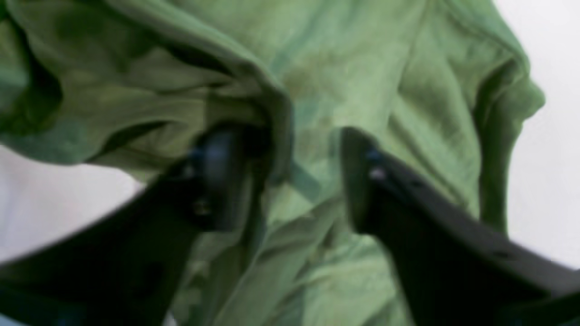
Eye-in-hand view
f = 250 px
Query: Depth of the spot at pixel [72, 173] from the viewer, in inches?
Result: The depth is 6.0 in.
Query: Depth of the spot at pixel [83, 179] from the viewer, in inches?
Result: The depth is 6.1 in.
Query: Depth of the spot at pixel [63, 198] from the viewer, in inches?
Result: The depth is 6.2 in.
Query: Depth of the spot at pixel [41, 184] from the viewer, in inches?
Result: The depth is 6.0 in.
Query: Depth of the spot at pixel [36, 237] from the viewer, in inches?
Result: The depth is 6.3 in.
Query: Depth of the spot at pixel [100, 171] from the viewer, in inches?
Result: The depth is 6.1 in.
